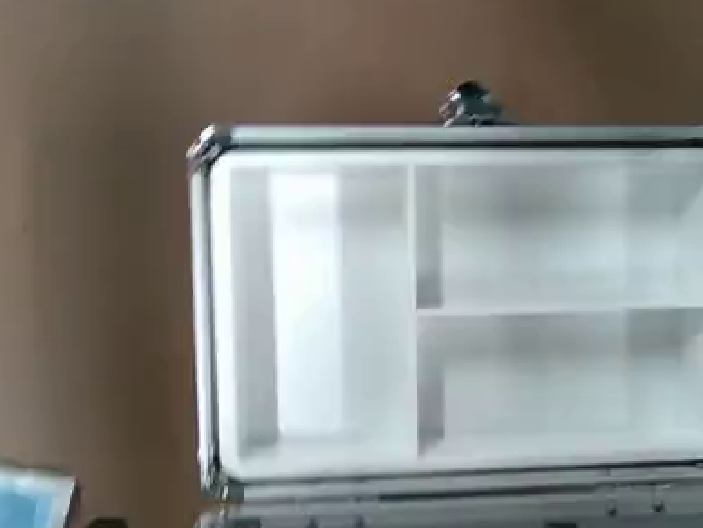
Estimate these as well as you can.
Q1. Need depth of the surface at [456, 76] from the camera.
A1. 42.4cm from the camera.

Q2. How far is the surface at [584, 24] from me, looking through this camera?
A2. Roughly 42.7cm from the viewpoint.

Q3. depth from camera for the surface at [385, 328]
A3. Estimated at 33.9cm.

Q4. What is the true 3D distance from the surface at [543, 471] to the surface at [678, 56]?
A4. That's roughly 27.5cm.

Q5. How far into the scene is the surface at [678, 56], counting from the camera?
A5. Roughly 42.8cm from the viewpoint.

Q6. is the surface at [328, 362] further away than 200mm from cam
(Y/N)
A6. Y.

